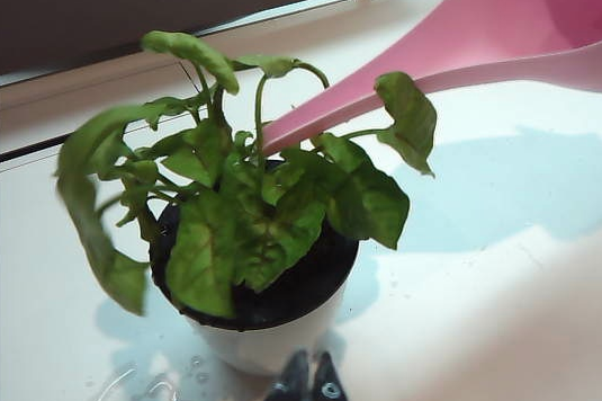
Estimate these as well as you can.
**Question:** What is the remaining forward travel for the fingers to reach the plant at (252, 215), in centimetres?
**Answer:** The plant at (252, 215): 13.8 centimetres.

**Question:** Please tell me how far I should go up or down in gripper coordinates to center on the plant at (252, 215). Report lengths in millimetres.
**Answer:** The gripper should go 61 millimetres down.

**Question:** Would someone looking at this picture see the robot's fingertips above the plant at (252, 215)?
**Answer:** No.

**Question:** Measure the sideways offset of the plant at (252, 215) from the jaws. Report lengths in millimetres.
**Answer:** I'd say 45 millimetres left.

